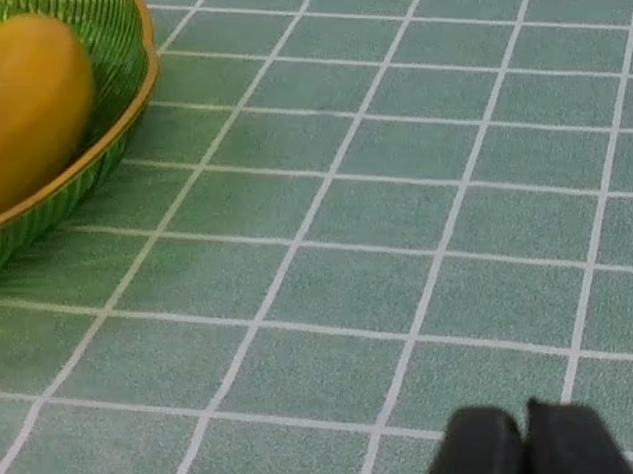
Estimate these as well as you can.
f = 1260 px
<question>Can you tell how far point (152,384) is from the camera? Use centimetres.</question>
<answer>I'd estimate 36.6cm.</answer>
<question>From this vantage point, how far off is point (455,376)? Use centimetres.</question>
<answer>Maybe 35.2cm.</answer>
<question>How far does point (514,43) lie from the point of view of this shot? Use centimetres.</question>
<answer>Its depth is about 50.0cm.</answer>
<question>How far does the camera sit from point (170,31)? Use centimetres.</question>
<answer>Maybe 54.0cm.</answer>
<question>Let me check the distance from point (280,466) to point (585,380). Use centimetres.</question>
<answer>~8.5cm</answer>
<question>From point (152,384), how far is point (455,376)? Use centimetres.</question>
<answer>My estimate is 8.5cm.</answer>
<question>Which is at less depth: point (585,380) or point (425,25)?</question>
<answer>Closer: point (585,380)</answer>
<question>distance camera point (280,466)
Use centimetres.</question>
<answer>Its depth is about 33.4cm.</answer>
